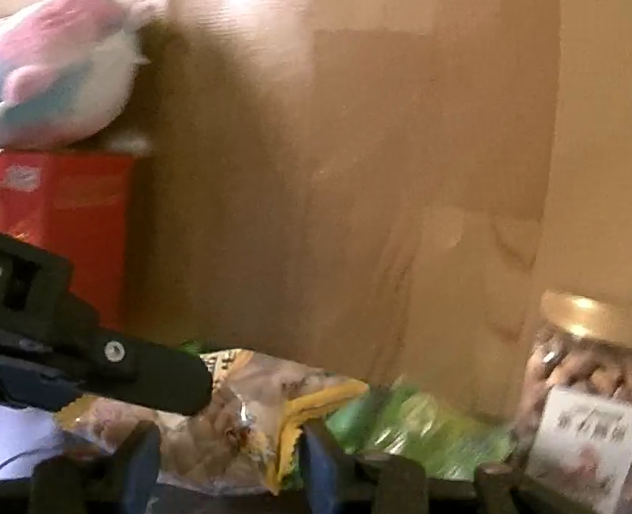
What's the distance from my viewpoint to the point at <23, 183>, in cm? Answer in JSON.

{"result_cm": 35.3}

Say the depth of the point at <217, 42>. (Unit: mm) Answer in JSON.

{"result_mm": 421}

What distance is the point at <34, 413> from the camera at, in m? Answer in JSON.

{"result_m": 0.338}

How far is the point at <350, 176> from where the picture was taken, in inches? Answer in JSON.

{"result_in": 15.7}

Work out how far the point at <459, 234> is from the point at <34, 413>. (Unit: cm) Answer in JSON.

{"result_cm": 32.4}

